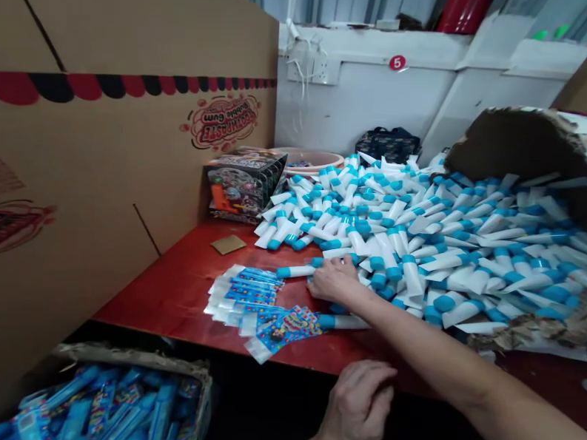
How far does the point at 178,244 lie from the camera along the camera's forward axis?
58.3cm

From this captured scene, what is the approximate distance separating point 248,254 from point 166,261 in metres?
0.173

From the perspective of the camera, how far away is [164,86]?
15.22 inches

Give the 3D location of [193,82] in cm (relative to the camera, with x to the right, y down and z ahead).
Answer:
(-18.9, -34.6, 44.2)

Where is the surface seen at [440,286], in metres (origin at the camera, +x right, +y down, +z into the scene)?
(0.300, 0.179, 0.464)

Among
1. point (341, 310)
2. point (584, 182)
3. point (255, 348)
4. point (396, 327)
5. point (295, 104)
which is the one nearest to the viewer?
point (396, 327)

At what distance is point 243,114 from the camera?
67.1 cm

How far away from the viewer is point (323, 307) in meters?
0.442

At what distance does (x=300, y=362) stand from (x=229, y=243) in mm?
343

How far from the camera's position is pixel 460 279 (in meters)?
0.441

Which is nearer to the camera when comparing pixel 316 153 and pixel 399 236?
pixel 399 236

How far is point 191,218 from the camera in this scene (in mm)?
610

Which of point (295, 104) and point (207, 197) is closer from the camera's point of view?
point (207, 197)

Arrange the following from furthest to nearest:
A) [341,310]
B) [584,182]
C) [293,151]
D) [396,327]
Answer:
[293,151]
[584,182]
[341,310]
[396,327]

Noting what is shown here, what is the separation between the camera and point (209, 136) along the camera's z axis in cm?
55.1

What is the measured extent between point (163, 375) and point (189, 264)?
266 mm

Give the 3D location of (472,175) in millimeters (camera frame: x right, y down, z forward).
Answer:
(523, -174, 635)

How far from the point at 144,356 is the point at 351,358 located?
0.340 meters

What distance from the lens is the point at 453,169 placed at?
62.9 centimetres

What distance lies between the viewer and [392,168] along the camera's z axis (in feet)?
2.404

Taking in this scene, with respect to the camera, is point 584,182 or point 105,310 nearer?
point 105,310

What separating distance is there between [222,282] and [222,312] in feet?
0.244

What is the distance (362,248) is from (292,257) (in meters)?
0.166
